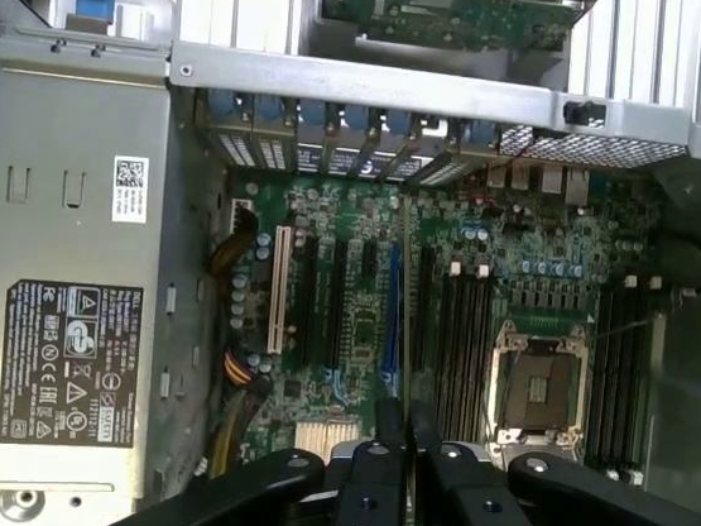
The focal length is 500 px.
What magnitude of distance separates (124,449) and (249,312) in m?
0.15

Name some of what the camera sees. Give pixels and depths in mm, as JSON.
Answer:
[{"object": "ram", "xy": [406, 295], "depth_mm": 357}]

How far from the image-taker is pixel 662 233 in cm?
37.4

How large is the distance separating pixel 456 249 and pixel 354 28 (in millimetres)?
169

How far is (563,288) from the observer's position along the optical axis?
0.37 metres

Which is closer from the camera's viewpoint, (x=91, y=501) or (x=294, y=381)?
(x=91, y=501)

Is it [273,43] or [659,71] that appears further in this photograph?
[659,71]

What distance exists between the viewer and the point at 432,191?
362mm

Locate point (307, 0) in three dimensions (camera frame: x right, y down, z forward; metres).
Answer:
(-0.031, -0.193, 0.368)

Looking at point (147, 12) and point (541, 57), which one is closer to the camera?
point (147, 12)

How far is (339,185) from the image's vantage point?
0.35m

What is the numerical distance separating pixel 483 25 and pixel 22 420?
1.107 ft

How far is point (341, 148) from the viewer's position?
27.2 centimetres

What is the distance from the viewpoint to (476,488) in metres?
0.09

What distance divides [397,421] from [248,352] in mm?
230

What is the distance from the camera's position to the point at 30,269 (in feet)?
0.64

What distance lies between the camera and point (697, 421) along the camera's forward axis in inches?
13.25

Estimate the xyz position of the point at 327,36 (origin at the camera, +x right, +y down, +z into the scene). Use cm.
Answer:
(-1.6, -15.6, 34.5)
